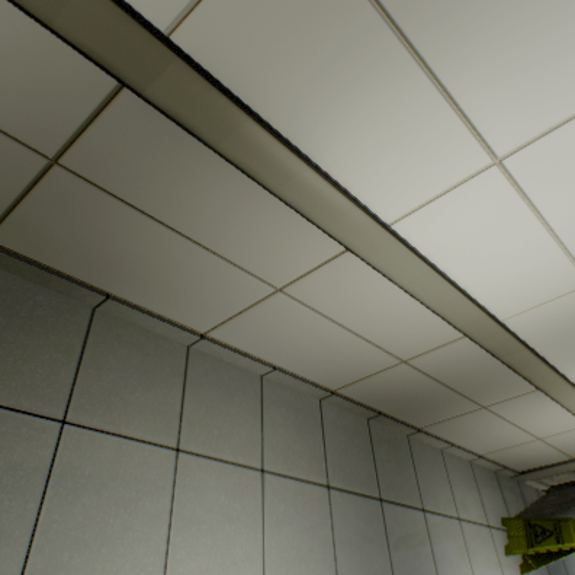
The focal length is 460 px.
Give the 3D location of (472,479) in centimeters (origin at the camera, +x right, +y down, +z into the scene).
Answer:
(153, 155, 406)

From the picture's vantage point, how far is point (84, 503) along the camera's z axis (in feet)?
5.59

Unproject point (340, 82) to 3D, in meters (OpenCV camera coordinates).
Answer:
(0.15, -0.57, 1.22)

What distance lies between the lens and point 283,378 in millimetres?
2683

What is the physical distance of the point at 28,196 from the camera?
1.52 metres

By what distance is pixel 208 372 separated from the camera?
2360mm

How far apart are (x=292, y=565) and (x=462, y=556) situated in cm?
173

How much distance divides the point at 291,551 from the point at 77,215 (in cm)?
176

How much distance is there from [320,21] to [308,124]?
1.01 feet

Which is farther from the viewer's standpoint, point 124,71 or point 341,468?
point 341,468

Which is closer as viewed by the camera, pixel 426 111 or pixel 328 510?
pixel 426 111

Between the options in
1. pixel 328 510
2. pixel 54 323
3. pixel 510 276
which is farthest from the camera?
pixel 328 510

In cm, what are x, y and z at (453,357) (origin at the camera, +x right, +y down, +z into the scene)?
(92, 37, 263)

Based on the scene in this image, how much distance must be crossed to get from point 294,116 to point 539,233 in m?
1.12

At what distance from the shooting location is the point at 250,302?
6.85 feet

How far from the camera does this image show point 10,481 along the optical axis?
156 centimetres

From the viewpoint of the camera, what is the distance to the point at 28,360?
174cm

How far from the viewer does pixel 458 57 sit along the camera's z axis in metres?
1.18

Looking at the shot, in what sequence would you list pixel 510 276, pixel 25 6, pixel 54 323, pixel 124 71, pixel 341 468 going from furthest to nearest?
pixel 341 468 → pixel 510 276 → pixel 54 323 → pixel 124 71 → pixel 25 6

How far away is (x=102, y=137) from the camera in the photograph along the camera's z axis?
1336 mm

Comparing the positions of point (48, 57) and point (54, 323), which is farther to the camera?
point (54, 323)

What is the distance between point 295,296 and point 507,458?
10.6 ft

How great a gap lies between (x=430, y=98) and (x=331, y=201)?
0.45 meters
